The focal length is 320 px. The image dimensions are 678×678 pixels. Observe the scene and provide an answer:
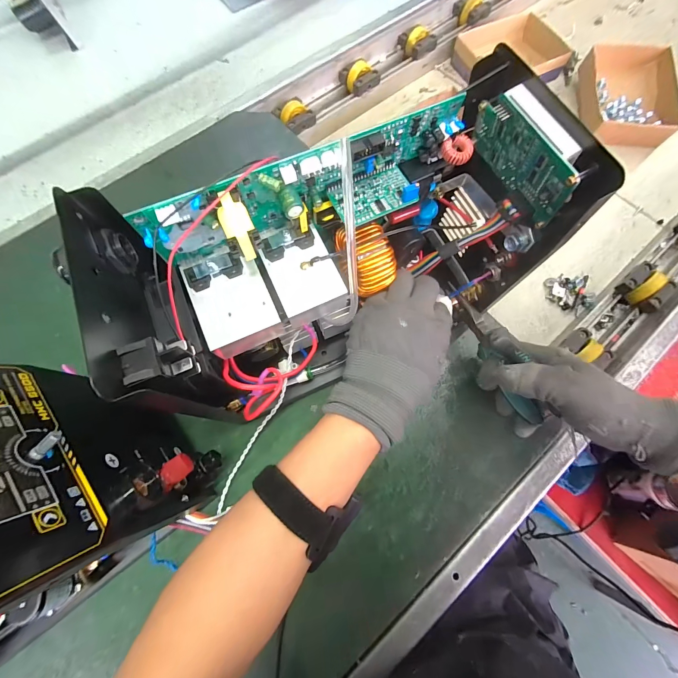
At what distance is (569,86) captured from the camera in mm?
615

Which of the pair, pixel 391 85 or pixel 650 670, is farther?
pixel 650 670

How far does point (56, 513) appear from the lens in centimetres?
15.4

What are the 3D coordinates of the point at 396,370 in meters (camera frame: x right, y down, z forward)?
(0.045, 0.025, 0.247)

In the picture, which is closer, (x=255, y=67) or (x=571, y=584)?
(x=255, y=67)

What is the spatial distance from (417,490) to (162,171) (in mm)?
517

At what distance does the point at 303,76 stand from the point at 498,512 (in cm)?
66.0

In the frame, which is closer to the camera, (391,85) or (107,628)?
(107,628)

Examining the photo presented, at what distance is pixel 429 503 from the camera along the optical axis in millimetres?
306

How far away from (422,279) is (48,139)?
579 millimetres

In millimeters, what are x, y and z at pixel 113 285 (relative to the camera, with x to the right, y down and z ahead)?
(-136, -32, 191)

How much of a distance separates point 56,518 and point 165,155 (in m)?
0.46

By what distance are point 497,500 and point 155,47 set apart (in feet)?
2.68

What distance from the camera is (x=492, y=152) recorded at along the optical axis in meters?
0.24

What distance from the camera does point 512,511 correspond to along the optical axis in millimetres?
307

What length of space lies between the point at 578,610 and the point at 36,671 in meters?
1.27

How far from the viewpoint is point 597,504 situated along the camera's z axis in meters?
0.73

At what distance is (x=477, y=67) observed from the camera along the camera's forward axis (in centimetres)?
21.3

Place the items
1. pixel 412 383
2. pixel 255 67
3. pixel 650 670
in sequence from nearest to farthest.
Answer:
pixel 412 383, pixel 255 67, pixel 650 670

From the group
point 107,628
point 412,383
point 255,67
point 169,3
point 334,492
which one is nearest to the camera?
point 334,492

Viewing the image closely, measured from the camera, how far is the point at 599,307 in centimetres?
43.0

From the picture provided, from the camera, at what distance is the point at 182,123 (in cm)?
47.3

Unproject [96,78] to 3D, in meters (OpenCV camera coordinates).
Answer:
(-0.387, -0.415, 0.504)
